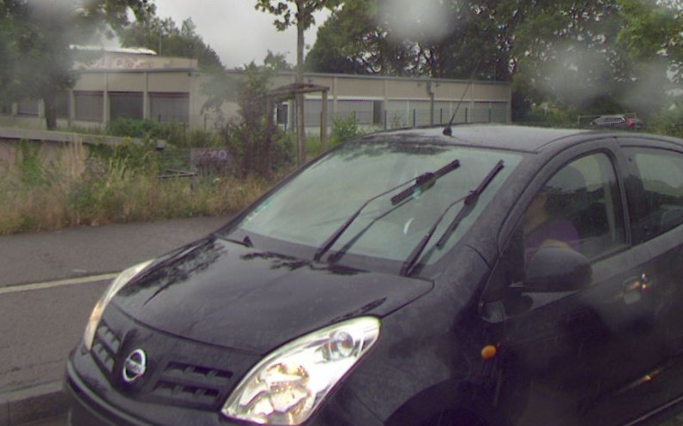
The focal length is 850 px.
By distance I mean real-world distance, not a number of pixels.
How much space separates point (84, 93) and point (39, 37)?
80.1ft

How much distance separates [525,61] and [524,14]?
7223 millimetres

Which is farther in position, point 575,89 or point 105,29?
point 575,89

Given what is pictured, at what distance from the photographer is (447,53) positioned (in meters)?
73.3

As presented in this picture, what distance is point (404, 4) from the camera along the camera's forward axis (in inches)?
2999

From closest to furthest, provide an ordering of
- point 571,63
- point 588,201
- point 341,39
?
point 588,201 < point 571,63 < point 341,39

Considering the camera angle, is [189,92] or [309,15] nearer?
[309,15]

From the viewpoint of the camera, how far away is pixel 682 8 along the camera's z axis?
21.2 m

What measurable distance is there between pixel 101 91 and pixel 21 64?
2162 cm

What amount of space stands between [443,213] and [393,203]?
0.27m

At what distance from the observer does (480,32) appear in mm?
73421

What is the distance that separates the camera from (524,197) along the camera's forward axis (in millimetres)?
3677

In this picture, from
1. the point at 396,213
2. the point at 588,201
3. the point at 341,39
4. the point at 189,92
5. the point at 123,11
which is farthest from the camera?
the point at 341,39

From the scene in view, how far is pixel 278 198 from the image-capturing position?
3997 millimetres

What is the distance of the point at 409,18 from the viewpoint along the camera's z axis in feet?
238

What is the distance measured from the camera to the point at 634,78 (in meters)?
63.3

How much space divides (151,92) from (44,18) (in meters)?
16.1

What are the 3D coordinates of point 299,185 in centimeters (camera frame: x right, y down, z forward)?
(-20, -12, 398)

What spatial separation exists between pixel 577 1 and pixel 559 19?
2084 millimetres

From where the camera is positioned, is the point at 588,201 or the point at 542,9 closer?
the point at 588,201

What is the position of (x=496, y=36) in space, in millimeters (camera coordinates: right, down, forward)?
(12612, -13901, 69628)

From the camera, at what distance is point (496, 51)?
6994cm

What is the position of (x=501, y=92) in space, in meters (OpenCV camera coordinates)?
(12.25, -8.99, 66.01)
